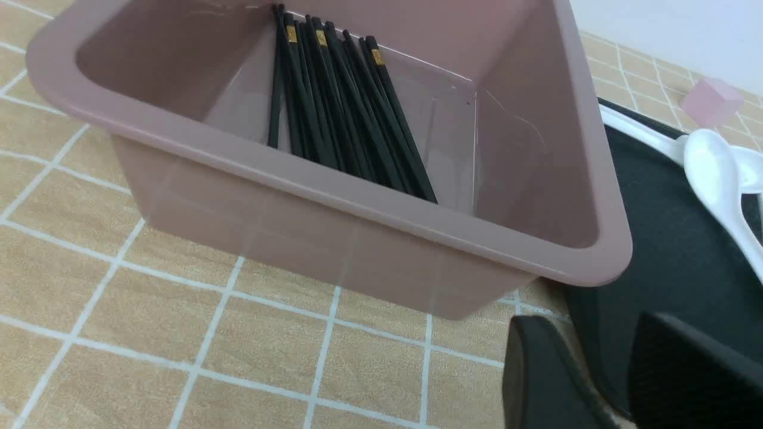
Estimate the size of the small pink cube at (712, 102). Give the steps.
Actual size ≈ 4.4 cm
Edge pixels: (694, 86), (729, 118)
Size in pixels = sqrt((729 - 694)^2 + (118 - 86)^2) = 47 px
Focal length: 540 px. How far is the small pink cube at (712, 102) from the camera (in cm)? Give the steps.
Distance from the camera = focal length * actual size / size in pixels = 540 * 4.4 / 47 = 50.6 cm
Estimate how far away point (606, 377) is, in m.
0.26
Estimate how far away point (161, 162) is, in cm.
19.0
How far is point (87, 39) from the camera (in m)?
0.18
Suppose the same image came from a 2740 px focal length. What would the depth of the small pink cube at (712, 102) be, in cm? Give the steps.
Distance from the camera = focal length * actual size / size in pixels = 2740 * 4.4 / 47 = 256.5 cm
